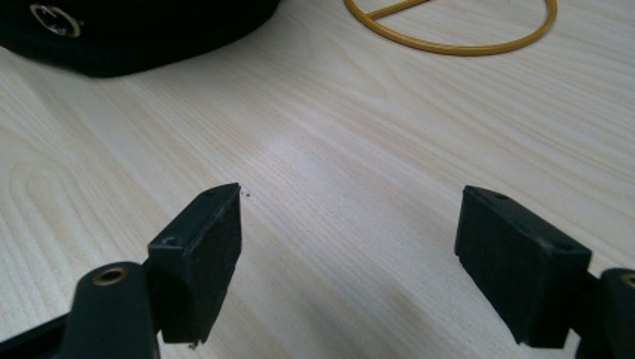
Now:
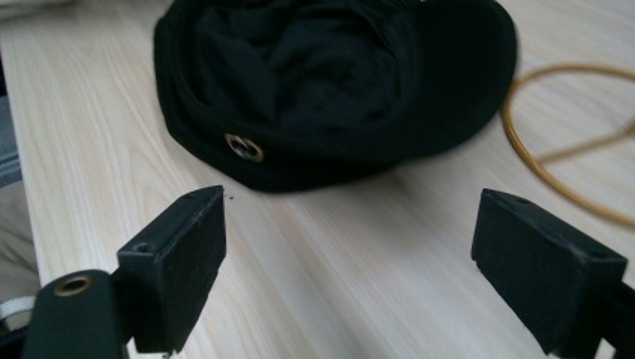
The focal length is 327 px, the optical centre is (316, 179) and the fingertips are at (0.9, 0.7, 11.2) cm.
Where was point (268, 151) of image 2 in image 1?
[84, 22]
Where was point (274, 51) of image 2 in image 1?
out of view
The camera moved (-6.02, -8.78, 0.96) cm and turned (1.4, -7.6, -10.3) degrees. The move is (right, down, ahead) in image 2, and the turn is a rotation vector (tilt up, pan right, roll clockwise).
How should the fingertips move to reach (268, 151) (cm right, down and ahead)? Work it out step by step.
Same point in image 1: (84, 22)
Lens distortion: small
With the camera's turn undone = (84, 22) rotated by (-1.4, 7.6, 10.3) degrees = (173, 11)
Disparity in y = 11 - 151 = -140 px
Pixels from centre = 11 - 179 = -168 px
Depth = (focal length * move down - pixels from centre * move ahead) / disparity = (327 * (-8.78) - (-168) * 0.96) / (-140) = (-2871.06 - (-161.28)) / (-140) = -2709.78 / (-140) = 19.4 cm
Right of the camera = (x - centre x) * depth / focal length = (268 - 316) * 19.4 / 327 = -2.8 cm
Down from the camera = (y - centre y) * depth / focal length = (151 - 179) * 19.4 / 327 = -1.7 cm
From the fingertips = (right, down, depth) - fingertips = (-2.8, -1.7, 19.4) - (0.9, 0.7, 11.2) = (-3.7, -2.4, 8.2) cm
Is that point where the fingertips would close? no
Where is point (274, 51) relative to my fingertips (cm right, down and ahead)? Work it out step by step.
Same point in image 1: out of view, so can't triangulate
Depth by eye: about 24.2 cm
Right of the camera = (x - centre x) * depth / focal length = (274 - 316) * 24.2 / 327 = -3.1 cm
Down from the camera = (y - centre y) * depth / focal length = (51 - 179) * 24.2 / 327 = -9.5 cm
From the fingertips = (right, down, depth) - fingertips = (-3.1, -9.5, 24.2) - (0.9, 0.7, 11.2) = (-4.0, -10.2, 13.0) cm
Is that point where the fingertips would close? no
